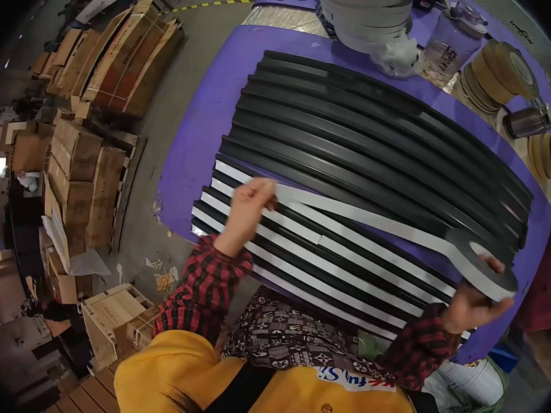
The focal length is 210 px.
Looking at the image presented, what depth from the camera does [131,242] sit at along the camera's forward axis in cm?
152.0

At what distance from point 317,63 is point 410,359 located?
59.1cm

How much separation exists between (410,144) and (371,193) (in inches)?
5.20

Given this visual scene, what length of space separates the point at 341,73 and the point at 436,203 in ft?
1.095

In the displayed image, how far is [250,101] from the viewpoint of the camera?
0.433 m

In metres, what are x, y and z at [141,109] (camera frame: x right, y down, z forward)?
(-1.138, -0.843, 1.402)

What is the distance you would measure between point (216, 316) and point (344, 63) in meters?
0.566

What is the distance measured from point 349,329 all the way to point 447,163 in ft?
1.600

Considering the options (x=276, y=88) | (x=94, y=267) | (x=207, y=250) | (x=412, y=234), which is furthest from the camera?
(x=94, y=267)

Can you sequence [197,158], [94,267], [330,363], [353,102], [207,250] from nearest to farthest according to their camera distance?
[330,363]
[207,250]
[353,102]
[197,158]
[94,267]

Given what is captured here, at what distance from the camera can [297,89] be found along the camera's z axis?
1.323 feet

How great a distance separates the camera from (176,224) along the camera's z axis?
49.5cm

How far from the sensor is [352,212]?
0.277 meters

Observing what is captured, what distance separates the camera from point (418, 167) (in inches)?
13.19

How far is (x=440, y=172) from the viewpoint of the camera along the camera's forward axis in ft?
1.057

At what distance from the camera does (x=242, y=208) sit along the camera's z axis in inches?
12.26

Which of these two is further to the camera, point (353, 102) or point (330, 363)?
point (353, 102)

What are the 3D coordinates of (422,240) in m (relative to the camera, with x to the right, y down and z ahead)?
(0.203, 0.044, 0.239)

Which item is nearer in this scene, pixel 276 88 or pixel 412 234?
pixel 412 234

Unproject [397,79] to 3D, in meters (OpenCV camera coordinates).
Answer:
(0.268, -0.287, 0.351)

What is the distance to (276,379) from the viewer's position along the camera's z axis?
16.6cm

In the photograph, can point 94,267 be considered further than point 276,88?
Yes

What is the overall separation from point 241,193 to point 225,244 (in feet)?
0.268
